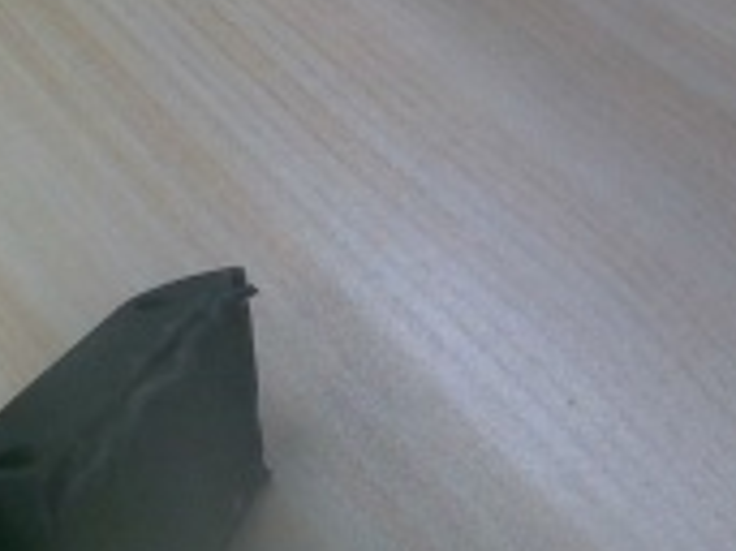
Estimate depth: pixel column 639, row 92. Approx. 0.166 m.
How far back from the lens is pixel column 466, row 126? Approx. 0.169 m.
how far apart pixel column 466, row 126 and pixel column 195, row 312 Approx. 0.088 m.
